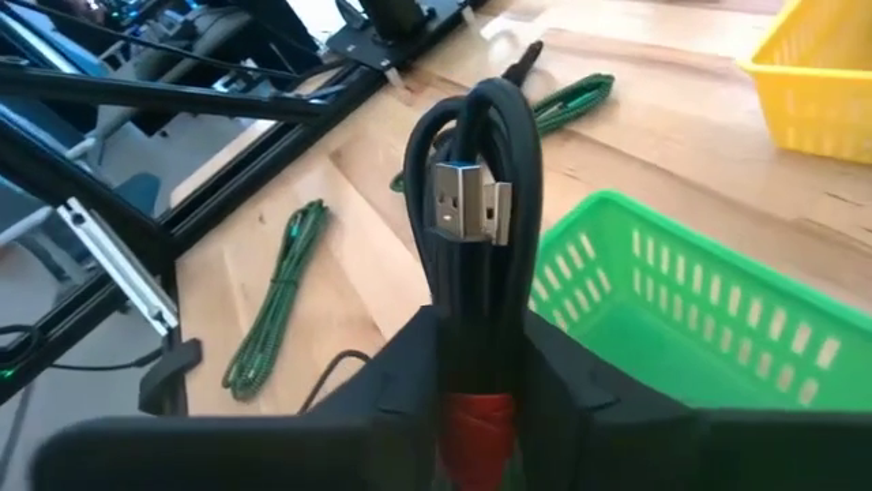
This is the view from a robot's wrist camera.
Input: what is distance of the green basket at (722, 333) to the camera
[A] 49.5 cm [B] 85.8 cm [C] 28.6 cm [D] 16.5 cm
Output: D
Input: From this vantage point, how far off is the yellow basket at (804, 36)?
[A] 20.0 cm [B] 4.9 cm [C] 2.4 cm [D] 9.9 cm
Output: A
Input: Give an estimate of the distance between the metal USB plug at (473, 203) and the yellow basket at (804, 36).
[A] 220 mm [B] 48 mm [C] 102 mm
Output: A
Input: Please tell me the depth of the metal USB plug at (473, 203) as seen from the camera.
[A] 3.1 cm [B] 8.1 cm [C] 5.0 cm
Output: B
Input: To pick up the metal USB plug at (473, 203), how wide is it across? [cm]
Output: 1.4 cm.
